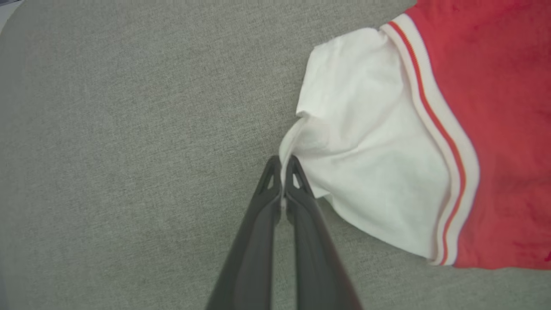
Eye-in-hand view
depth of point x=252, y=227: 6.6 cm
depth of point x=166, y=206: 14.8 cm
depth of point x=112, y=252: 15.1 cm
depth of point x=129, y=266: 14.8 cm
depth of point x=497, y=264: 12.5 cm
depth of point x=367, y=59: 13.5 cm
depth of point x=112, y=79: 16.6 cm
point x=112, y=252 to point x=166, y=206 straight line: 5.7 cm
